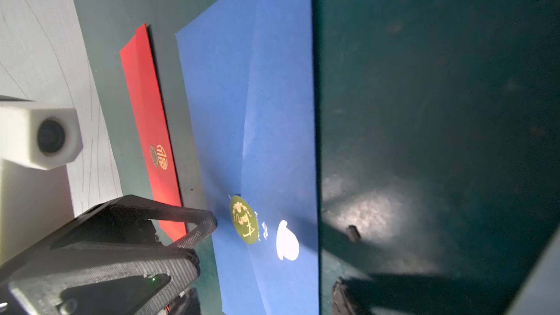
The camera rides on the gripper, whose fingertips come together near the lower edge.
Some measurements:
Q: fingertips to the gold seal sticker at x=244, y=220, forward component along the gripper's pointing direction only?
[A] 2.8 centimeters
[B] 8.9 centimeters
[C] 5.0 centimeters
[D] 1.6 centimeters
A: C
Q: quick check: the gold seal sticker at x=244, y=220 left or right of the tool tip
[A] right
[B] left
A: B
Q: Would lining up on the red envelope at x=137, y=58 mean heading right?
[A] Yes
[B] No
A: B
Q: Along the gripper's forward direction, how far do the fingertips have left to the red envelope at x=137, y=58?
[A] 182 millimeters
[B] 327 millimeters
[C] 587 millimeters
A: A
